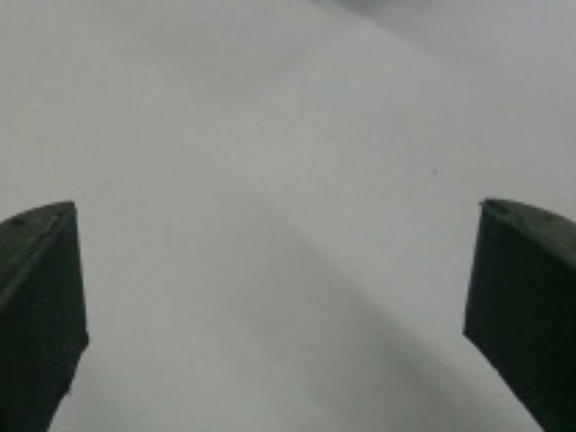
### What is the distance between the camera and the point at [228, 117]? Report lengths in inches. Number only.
7.1

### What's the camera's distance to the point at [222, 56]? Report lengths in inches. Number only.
7.7

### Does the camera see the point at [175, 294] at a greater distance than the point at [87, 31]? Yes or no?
no

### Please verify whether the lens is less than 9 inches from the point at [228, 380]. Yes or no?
yes

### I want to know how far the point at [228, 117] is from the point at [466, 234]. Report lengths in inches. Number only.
3.0

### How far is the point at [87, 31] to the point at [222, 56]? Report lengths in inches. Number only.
2.2

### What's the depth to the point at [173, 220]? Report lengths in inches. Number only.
6.5

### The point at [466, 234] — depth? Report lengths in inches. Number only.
5.8

